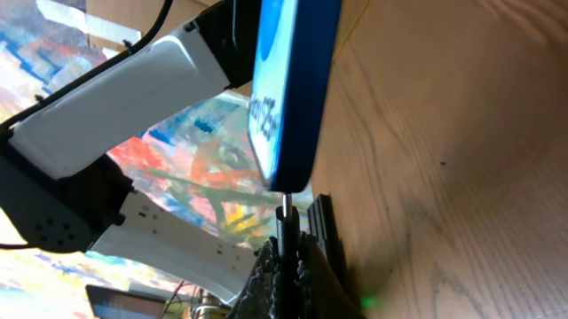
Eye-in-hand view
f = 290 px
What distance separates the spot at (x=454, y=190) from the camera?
321 millimeters.
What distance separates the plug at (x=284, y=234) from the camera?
83 millimeters.
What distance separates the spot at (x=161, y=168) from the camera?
1051 millimeters.
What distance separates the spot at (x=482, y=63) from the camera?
334 millimeters.
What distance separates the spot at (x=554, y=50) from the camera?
266 millimeters.
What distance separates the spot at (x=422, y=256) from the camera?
337 millimeters.
